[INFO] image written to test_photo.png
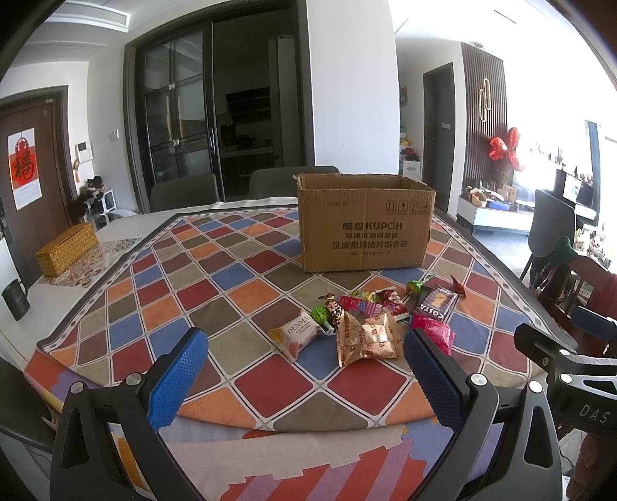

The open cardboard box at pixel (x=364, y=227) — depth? 37 centimeters
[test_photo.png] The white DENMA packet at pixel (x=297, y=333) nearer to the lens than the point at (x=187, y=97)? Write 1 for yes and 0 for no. 1
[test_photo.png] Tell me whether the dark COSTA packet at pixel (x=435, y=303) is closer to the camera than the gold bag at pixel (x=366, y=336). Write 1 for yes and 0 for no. 0
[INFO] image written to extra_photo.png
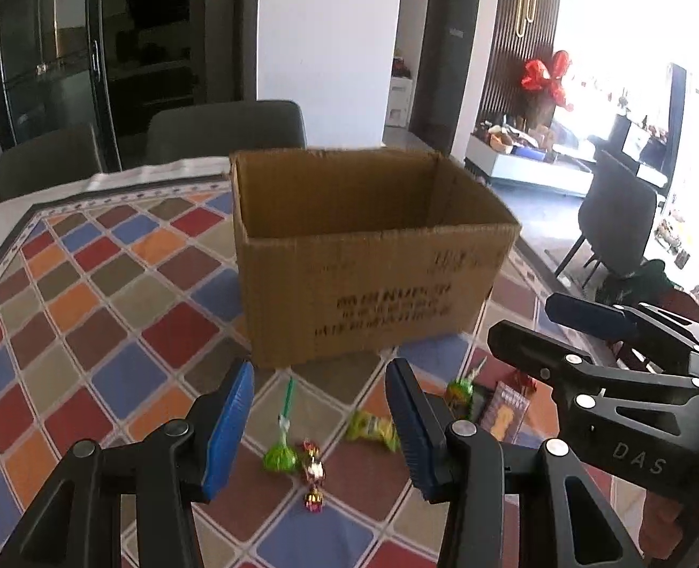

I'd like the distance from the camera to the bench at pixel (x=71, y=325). 28 centimeters
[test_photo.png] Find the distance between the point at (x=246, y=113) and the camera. 302 centimeters
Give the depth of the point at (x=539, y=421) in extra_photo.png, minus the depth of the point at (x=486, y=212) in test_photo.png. -161 centimeters
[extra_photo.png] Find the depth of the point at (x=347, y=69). 121 centimeters
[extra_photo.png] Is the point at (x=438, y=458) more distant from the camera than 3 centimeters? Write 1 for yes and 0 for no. 1
